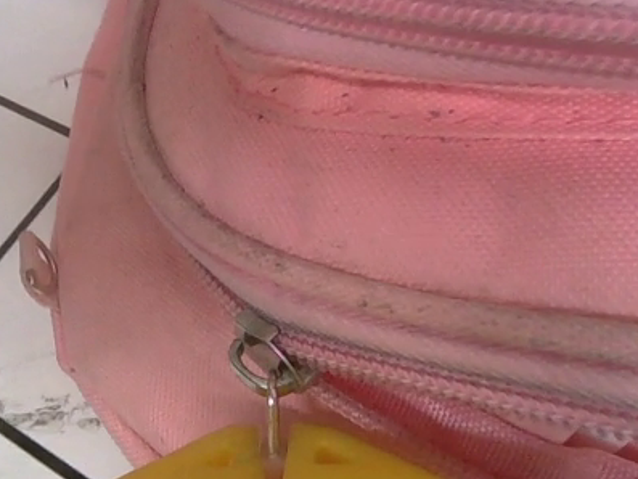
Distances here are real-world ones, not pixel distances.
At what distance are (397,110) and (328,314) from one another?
1.04 inches

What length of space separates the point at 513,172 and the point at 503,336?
0.060 ft

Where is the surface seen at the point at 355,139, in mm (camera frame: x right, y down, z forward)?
(5, -13, 82)

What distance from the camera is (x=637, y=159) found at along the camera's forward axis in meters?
0.07

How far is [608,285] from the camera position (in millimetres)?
68

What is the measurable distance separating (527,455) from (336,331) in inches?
1.09

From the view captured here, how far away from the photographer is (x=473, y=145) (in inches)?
2.99

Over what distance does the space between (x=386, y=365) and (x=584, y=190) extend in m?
0.03

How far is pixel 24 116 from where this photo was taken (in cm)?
24.6

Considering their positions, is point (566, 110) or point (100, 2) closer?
point (566, 110)

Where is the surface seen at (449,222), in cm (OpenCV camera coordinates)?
(1.5, -0.2, 7.5)

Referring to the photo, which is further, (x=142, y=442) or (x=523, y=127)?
(x=142, y=442)

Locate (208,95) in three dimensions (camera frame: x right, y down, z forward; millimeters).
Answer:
(-16, -21, 92)

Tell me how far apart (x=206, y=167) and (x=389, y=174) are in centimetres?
2.7

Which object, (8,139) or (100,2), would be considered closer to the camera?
(8,139)

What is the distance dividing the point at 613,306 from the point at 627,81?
0.075 ft

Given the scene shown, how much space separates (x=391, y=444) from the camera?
0.281 feet

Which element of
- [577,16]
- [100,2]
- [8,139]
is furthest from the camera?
[100,2]

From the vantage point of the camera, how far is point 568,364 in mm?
68

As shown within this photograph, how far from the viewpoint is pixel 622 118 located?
0.07 m

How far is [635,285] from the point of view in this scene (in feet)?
0.22

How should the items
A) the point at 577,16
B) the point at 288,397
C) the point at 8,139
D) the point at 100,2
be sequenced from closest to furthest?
the point at 577,16
the point at 288,397
the point at 8,139
the point at 100,2

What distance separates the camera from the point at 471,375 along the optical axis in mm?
73
